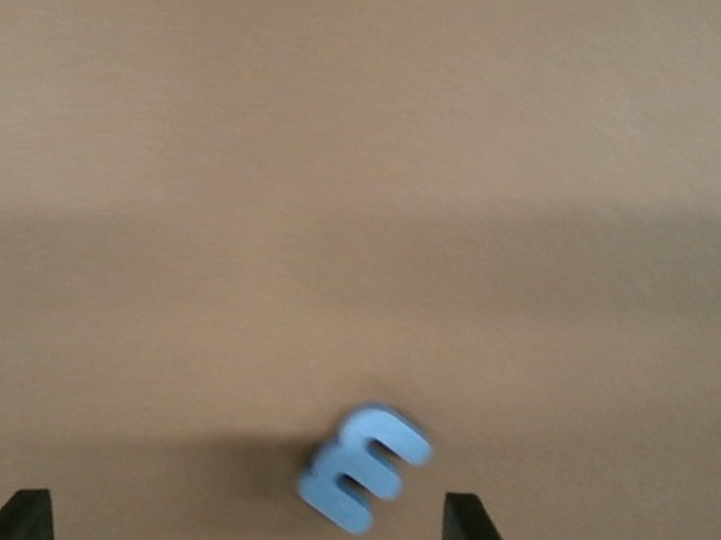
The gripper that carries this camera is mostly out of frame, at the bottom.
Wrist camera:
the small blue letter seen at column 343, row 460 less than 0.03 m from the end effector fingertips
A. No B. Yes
A

